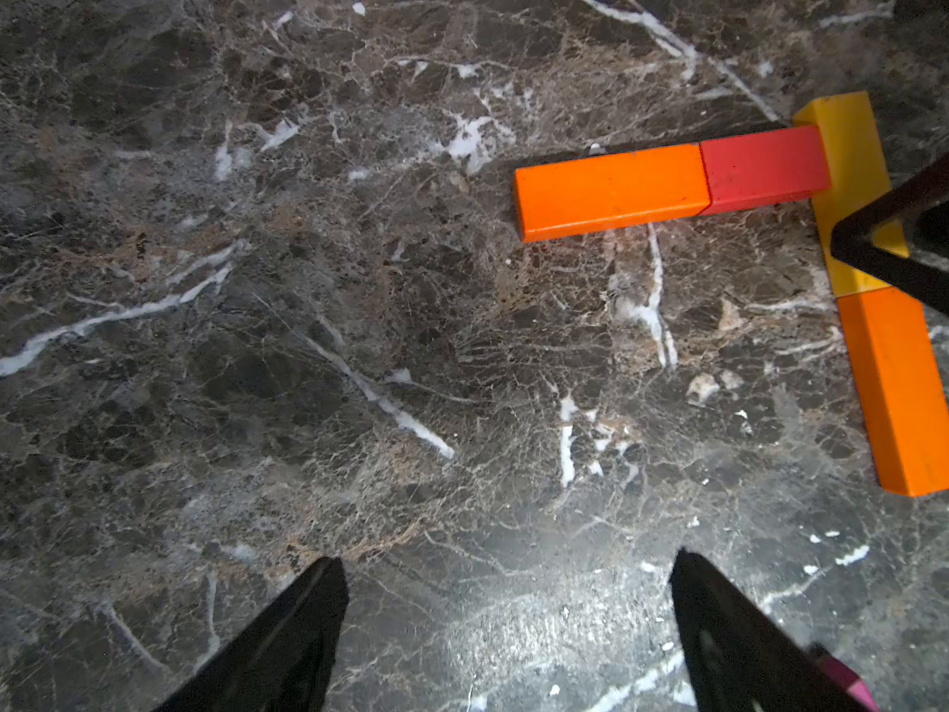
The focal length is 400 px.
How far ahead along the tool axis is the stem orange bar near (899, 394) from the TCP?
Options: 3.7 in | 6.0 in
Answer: 3.7 in
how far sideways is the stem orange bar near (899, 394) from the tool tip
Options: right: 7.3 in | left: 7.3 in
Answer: right: 7.3 in
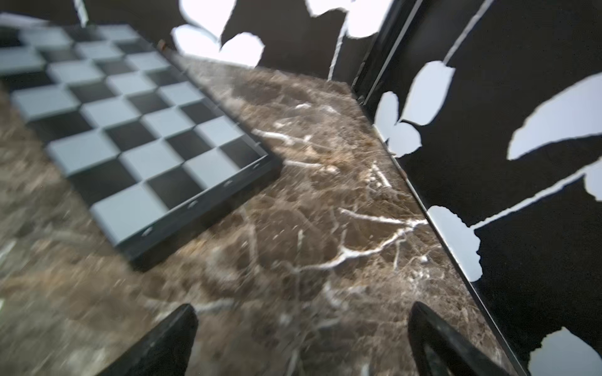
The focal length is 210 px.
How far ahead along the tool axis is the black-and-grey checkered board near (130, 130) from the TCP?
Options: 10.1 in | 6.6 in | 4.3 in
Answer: 4.3 in
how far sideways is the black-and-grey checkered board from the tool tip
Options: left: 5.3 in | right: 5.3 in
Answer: left: 5.3 in
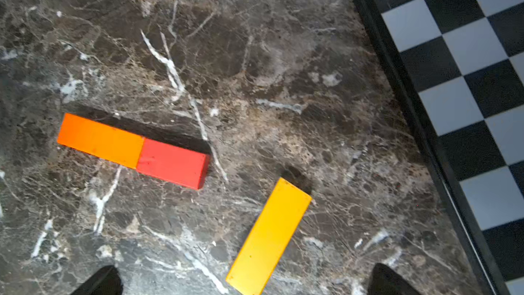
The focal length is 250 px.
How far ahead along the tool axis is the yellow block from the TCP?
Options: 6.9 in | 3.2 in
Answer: 3.2 in
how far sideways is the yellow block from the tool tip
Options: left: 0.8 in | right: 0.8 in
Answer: right: 0.8 in
